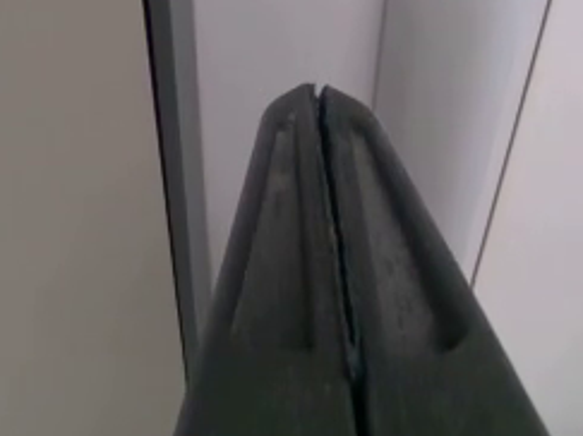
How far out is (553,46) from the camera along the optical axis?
358mm

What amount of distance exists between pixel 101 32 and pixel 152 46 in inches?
0.89

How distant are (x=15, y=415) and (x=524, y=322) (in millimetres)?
346

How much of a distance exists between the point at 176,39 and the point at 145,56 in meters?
0.02

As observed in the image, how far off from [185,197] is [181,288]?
0.07m

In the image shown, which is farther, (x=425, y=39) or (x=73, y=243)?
(x=425, y=39)

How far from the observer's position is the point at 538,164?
412 millimetres

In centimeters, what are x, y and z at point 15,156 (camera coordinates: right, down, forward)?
(-13.4, -3.0, 37.4)

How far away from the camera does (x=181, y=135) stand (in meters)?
0.38

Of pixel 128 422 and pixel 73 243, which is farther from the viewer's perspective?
pixel 128 422

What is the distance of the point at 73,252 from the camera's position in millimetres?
428

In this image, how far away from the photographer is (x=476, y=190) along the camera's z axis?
43.7 centimetres

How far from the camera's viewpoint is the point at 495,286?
0.49 meters

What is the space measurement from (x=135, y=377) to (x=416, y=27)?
0.981 feet

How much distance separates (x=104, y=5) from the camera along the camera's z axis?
1.042 ft

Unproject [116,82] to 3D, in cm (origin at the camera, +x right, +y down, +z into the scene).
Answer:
(-7.9, -6.1, 34.6)

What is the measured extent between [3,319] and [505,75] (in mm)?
315

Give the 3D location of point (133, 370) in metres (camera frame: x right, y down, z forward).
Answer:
(-0.103, 0.097, 0.515)

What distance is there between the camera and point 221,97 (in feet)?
2.26

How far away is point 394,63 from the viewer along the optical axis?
609 millimetres
